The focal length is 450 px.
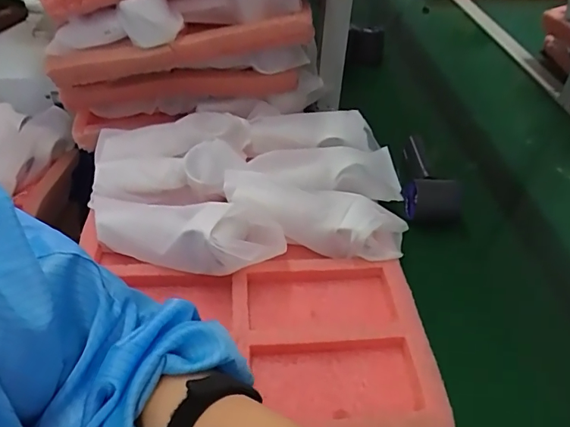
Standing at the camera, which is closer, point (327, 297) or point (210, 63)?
point (327, 297)

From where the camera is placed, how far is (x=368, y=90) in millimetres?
1103

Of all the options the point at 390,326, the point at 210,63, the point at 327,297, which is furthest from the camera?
the point at 210,63

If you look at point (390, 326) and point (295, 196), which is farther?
point (295, 196)

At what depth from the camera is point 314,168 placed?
522 mm

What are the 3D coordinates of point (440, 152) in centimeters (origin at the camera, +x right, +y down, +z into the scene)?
(42.2, -16.5, 122.3)

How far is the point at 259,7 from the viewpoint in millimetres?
535

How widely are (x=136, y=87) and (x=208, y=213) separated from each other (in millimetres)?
293

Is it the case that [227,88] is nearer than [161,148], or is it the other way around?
[161,148]

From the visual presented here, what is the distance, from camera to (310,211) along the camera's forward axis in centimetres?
47.4

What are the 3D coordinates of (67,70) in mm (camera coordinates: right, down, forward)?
(-267, -176, 556)

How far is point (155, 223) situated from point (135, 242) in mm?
28

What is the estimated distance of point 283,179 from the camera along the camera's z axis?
1.649 feet

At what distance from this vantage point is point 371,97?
112.8 cm

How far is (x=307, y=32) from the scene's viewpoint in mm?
540

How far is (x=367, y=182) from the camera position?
521 mm

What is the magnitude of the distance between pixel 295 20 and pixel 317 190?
0.659 feet

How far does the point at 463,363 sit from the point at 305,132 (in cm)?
45.5

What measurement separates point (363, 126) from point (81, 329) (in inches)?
16.80

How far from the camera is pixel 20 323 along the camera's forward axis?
8.81 inches

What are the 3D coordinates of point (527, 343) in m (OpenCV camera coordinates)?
(0.366, 0.196, 0.681)

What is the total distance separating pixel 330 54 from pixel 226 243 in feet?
1.514

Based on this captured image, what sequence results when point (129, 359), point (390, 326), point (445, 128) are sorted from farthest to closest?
point (445, 128) → point (390, 326) → point (129, 359)
